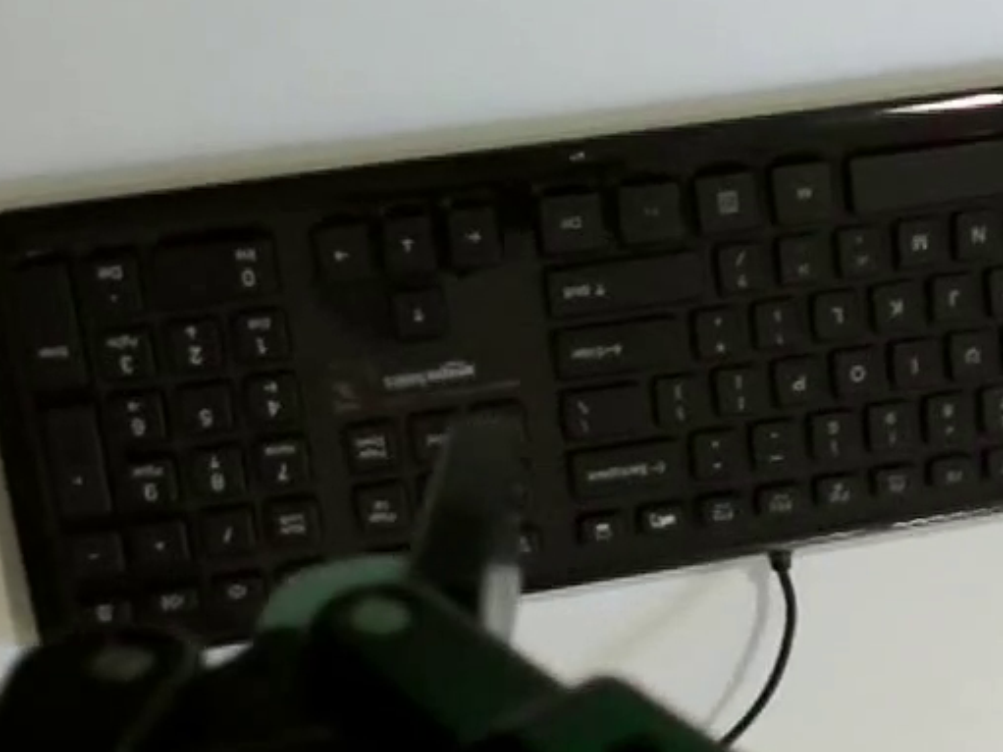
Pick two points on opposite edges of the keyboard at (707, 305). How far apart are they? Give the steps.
Real size ≈ 13.6 cm
Edge pixels: (684, 126), (739, 554)
Apparent size = √((739 - 684)² + (554 - 126)²) = 432 px
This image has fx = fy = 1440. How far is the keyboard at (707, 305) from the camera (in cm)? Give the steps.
Depth = focal length × real size / apparent size = 1440 × 13.6 / 432 = 45.3 cm
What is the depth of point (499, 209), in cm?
42.5
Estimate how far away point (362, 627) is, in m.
0.113
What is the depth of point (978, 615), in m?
0.502
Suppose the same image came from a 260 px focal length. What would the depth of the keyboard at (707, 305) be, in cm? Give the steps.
Depth = focal length × real size / apparent size = 260 × 13.6 / 432 = 8.2 cm
